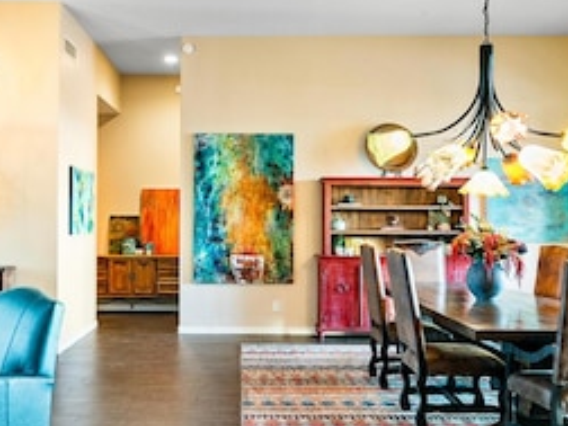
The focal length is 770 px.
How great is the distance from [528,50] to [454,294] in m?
4.11

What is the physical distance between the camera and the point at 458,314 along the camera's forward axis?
455cm

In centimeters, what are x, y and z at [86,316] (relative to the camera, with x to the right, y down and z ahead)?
(-222, 116, 850)

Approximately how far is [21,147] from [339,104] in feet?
11.4

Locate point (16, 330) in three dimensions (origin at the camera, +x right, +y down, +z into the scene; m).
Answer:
(-1.20, 0.52, 3.38)

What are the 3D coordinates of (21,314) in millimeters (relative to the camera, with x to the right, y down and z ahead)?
(-1188, 457, 3405)

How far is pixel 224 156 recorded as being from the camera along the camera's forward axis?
27.9 ft

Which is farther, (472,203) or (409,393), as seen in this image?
(472,203)

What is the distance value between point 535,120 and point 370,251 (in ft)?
12.1

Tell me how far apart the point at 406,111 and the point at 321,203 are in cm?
140

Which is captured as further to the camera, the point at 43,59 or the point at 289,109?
the point at 289,109

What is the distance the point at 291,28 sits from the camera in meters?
8.22

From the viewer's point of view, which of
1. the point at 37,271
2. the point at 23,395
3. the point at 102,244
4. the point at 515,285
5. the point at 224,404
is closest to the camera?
the point at 23,395

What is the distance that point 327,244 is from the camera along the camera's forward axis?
8.32 metres

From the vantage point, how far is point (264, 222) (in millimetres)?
8541

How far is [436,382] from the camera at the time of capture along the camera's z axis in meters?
6.15

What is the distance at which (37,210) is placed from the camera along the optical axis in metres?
7.12

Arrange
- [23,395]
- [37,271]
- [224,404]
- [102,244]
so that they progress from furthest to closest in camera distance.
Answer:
[102,244]
[37,271]
[224,404]
[23,395]

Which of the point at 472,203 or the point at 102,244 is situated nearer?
the point at 472,203

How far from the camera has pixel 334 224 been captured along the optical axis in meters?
8.52

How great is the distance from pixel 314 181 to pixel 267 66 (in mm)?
1384

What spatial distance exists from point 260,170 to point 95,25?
92.7 inches

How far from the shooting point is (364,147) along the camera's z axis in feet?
28.3
